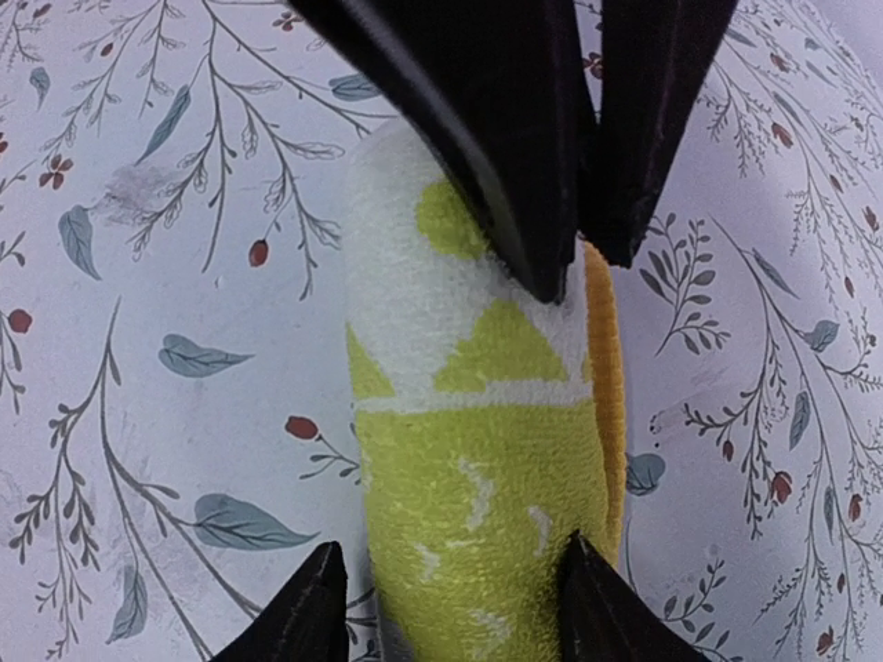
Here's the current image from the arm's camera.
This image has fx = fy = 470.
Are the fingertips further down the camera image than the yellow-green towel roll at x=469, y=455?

Yes.

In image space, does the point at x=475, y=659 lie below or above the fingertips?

In the image, the point at x=475, y=659 is below the fingertips.

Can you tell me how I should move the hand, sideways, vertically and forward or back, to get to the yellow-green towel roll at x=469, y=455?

0.3 centimetres right, 3.6 centimetres up and 0.3 centimetres back to reach the yellow-green towel roll at x=469, y=455.

